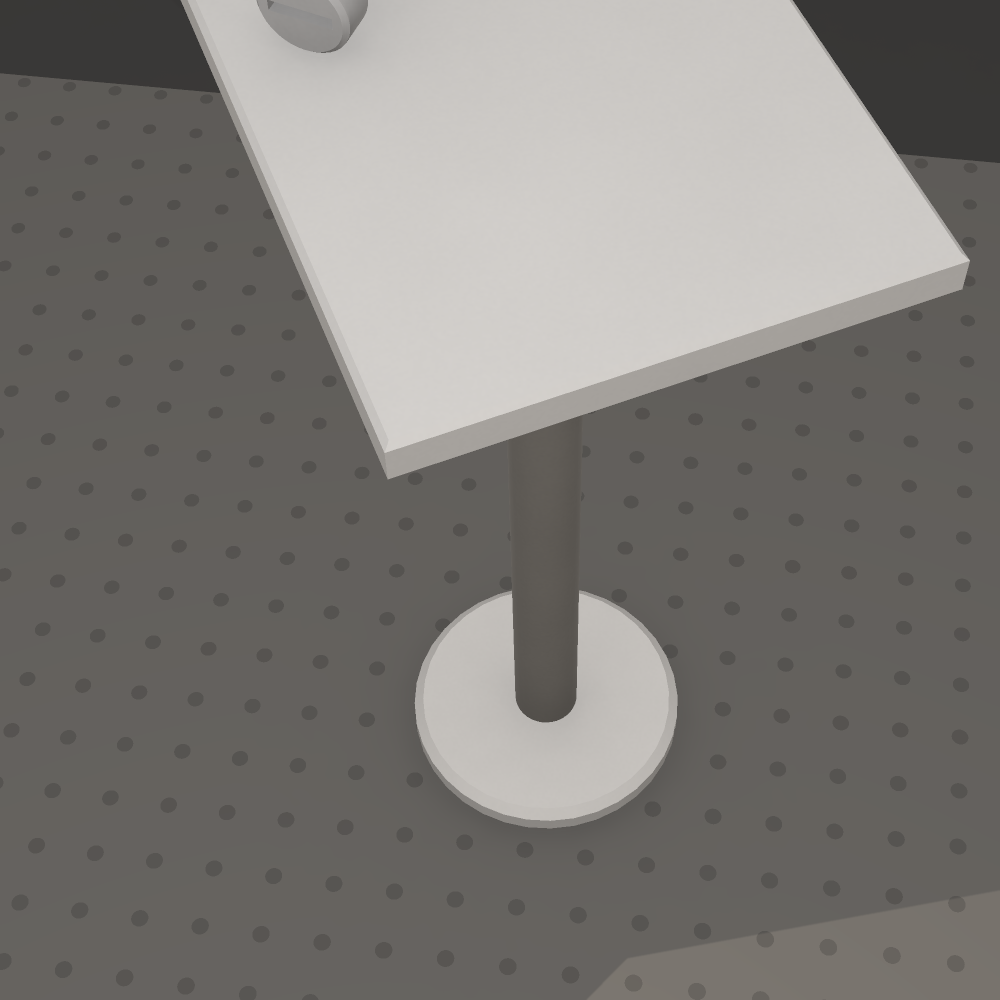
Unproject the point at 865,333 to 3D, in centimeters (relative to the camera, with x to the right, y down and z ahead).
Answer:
(9.3, -4.2, 50.1)

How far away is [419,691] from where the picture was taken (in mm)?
440

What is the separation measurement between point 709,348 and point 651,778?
0.623ft

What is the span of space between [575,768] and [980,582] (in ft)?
0.355

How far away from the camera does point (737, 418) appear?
487 millimetres

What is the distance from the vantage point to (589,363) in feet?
0.840

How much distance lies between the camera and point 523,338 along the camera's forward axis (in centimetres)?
25.9

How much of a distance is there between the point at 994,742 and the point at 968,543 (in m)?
0.052

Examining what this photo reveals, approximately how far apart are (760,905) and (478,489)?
0.122 m

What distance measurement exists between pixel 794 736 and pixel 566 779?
0.053 meters

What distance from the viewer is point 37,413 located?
49.3 cm

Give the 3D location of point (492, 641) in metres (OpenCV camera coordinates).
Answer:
(-0.002, 0.032, 0.445)

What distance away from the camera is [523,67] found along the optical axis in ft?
0.937

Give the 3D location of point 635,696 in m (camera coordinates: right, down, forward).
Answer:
(0.030, 0.043, 0.437)

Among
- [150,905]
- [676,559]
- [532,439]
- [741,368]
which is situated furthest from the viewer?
[741,368]

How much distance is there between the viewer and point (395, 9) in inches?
11.53

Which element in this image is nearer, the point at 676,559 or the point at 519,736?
the point at 519,736

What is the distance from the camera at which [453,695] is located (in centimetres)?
43.8

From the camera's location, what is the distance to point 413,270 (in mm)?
265

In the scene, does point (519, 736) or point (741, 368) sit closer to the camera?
point (519, 736)

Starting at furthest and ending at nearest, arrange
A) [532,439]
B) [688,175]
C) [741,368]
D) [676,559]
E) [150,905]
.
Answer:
[741,368] → [676,559] → [150,905] → [532,439] → [688,175]

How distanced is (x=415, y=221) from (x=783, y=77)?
58 mm

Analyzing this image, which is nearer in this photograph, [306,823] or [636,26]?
[636,26]
